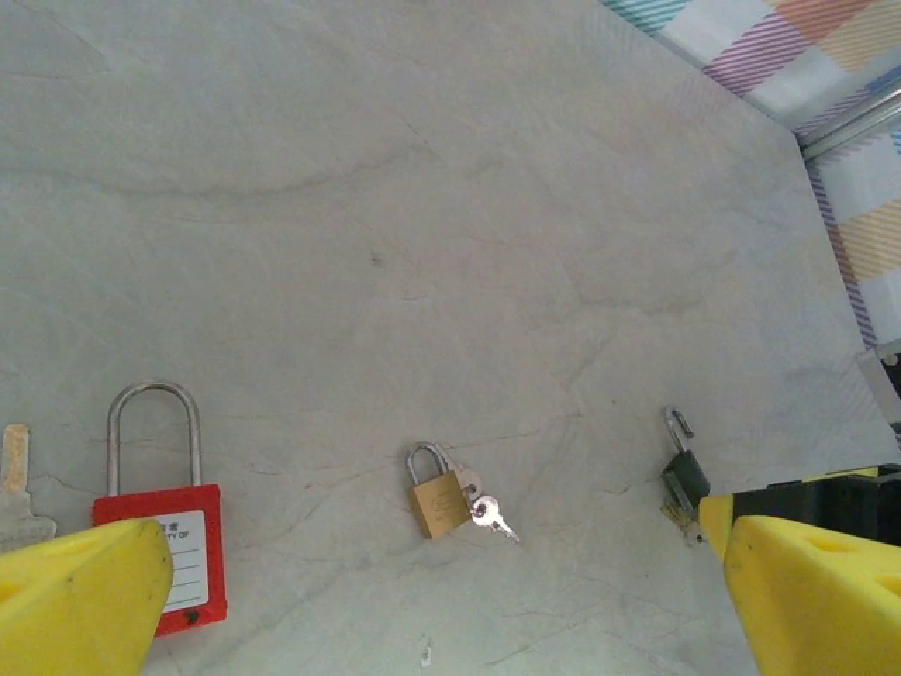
Question: If the red padlock @ (189, 514) were dragged vertically to the bottom of the photo, would the bottom-left quarter contain it?
Answer: Yes.

Question: Suppose someone rolled the red padlock @ (189, 514) directly at the small key @ (486, 510). Would it head toward the left or right of the photo?
Answer: Right.

